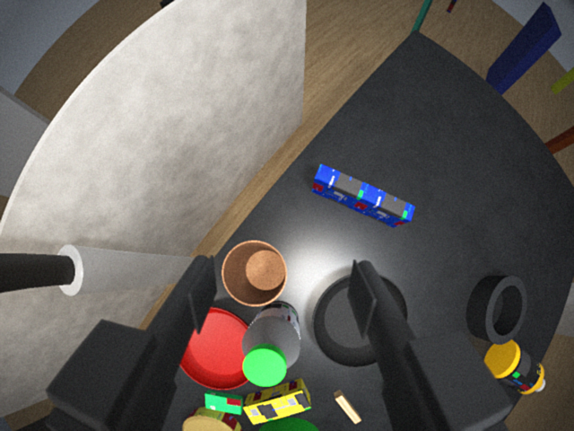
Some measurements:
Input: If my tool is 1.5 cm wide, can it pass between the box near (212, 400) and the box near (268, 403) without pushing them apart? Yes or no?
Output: no
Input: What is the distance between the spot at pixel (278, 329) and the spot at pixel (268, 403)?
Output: around 14.9 cm
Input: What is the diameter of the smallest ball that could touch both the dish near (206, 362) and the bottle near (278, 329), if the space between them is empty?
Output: around 0.4 cm
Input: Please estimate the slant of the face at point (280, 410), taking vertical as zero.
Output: around 90°
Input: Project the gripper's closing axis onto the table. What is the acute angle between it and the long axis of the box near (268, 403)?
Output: around 25°
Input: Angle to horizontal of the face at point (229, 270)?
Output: around 88°
